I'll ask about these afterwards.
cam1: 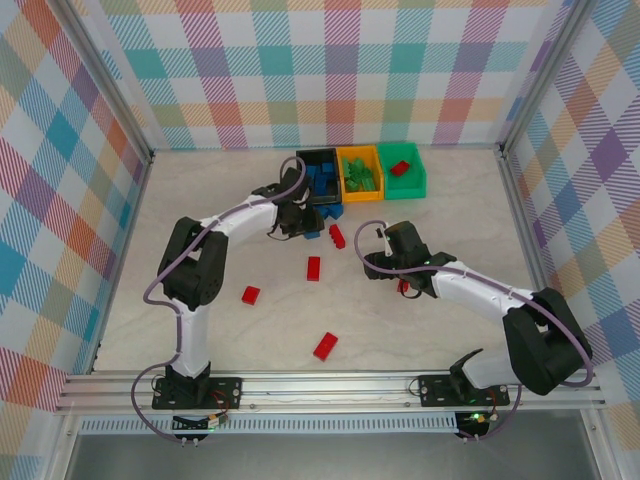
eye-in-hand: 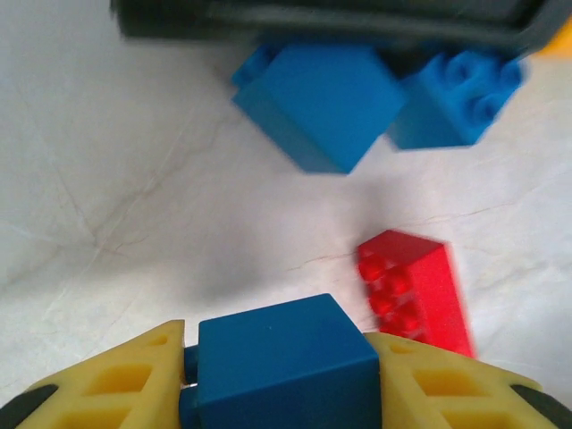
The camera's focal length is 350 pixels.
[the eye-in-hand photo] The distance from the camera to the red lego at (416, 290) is twelve centimetres.
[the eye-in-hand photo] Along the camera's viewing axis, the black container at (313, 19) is eight centimetres out.
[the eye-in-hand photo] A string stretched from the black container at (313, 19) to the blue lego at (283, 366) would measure eight centimetres.
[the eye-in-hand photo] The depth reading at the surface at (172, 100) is eleven centimetres.
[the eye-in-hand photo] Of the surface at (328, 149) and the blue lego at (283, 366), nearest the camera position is the blue lego at (283, 366).
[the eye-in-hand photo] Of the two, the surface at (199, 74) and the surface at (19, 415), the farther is the surface at (199, 74).
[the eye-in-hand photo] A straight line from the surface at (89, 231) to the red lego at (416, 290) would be eleven centimetres long.
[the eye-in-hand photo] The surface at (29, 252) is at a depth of ten centimetres.
